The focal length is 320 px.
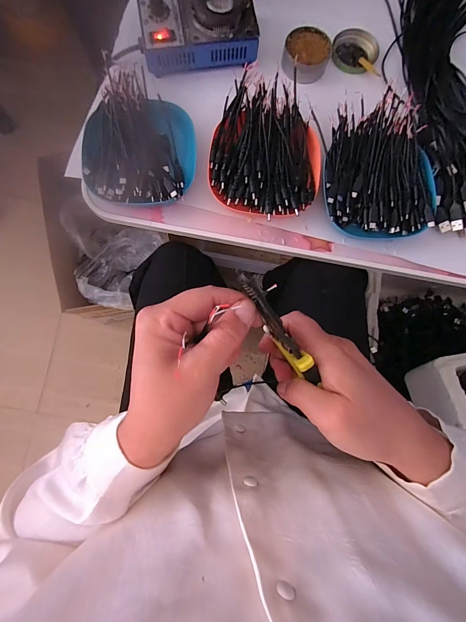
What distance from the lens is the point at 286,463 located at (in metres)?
0.264

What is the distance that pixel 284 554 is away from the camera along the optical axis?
0.650ft

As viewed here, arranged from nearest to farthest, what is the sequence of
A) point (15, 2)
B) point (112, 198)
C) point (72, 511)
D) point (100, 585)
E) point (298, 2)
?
1. point (100, 585)
2. point (72, 511)
3. point (112, 198)
4. point (298, 2)
5. point (15, 2)

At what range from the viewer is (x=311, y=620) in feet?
0.548

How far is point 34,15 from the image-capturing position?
0.900 metres

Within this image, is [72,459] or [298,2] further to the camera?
[298,2]

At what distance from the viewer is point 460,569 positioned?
19.1 centimetres

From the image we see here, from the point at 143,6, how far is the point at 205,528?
0.583 m

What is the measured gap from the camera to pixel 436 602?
173 mm

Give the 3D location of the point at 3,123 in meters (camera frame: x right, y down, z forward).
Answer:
(-0.697, -0.568, 0.959)

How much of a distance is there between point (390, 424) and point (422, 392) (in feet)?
1.489

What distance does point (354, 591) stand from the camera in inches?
7.04

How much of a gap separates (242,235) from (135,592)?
356 millimetres

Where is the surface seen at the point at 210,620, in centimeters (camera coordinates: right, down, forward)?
(-1.2, 16.4, 16.7)

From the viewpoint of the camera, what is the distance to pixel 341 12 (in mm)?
471

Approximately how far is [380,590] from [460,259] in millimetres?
397

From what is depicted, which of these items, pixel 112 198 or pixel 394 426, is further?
pixel 112 198

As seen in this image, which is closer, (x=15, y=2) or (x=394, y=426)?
(x=394, y=426)

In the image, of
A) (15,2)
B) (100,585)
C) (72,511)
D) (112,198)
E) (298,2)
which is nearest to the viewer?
(100,585)

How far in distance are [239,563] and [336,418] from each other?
106 millimetres

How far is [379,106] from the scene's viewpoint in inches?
15.51

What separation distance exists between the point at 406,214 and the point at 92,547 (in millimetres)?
452

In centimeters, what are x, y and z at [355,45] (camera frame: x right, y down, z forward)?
(17.9, -38.8, 46.2)
